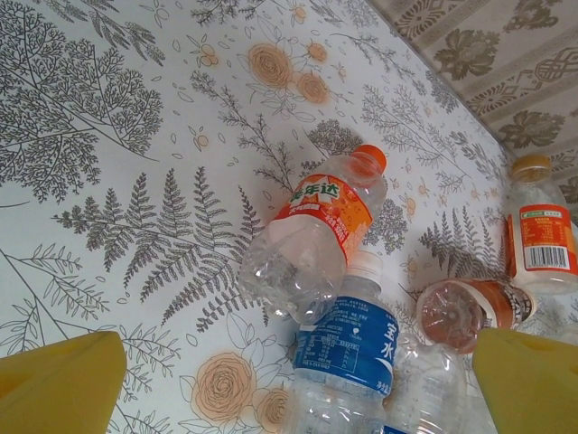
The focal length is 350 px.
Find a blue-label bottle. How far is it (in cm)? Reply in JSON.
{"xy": [348, 348], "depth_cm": 19.9}
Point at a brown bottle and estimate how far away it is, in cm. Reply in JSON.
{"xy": [461, 312], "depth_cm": 26.7}
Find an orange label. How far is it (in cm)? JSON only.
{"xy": [540, 242], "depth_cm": 36.3}
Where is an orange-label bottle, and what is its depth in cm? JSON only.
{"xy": [318, 226], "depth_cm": 20.4}
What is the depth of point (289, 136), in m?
0.279
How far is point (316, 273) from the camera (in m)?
0.194
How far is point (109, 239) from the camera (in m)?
0.199
